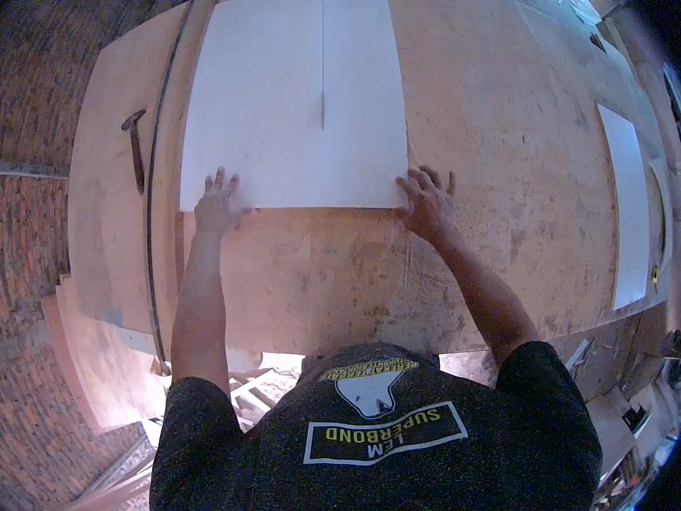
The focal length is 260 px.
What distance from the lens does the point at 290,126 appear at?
20.47 inches

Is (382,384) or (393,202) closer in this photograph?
(382,384)

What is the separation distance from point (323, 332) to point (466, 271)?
0.338 meters

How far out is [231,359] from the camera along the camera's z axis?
603 millimetres

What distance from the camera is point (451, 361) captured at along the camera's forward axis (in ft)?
4.269

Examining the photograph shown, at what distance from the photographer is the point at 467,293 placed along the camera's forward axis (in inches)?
16.59

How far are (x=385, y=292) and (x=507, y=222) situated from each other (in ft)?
1.142

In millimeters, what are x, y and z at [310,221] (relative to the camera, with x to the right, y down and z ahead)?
(-64, -73, 560)

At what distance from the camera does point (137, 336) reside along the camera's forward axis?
23.53 inches

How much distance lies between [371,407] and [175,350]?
0.899 ft

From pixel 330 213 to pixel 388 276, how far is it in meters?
0.185

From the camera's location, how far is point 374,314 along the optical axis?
1.886 feet

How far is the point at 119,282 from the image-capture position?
0.594 meters

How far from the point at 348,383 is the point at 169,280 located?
514 mm

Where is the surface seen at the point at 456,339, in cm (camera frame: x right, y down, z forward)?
(28.5, 20.1, 57.2)

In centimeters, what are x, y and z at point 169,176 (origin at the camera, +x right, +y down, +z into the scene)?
(-42.1, -20.1, 53.2)

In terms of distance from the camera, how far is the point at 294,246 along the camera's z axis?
0.567 metres

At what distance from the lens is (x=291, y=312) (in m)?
0.581

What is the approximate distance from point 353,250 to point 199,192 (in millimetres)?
383
